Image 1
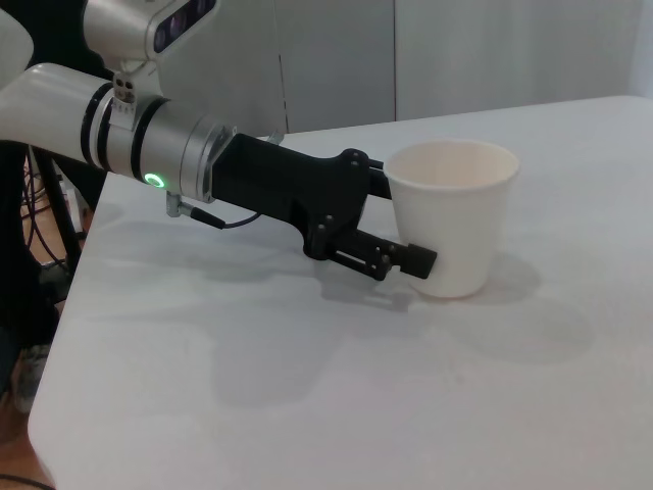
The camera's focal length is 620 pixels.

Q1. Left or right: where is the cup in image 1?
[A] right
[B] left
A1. A

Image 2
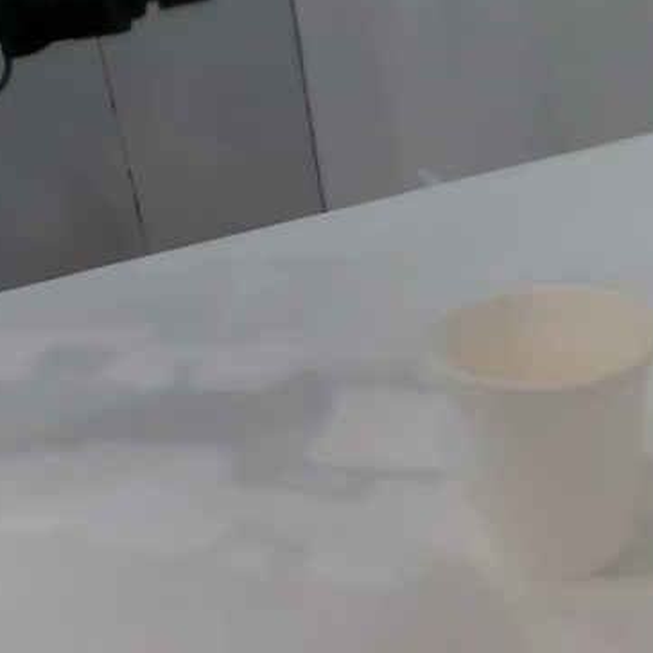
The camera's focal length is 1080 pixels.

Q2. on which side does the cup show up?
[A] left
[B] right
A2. B

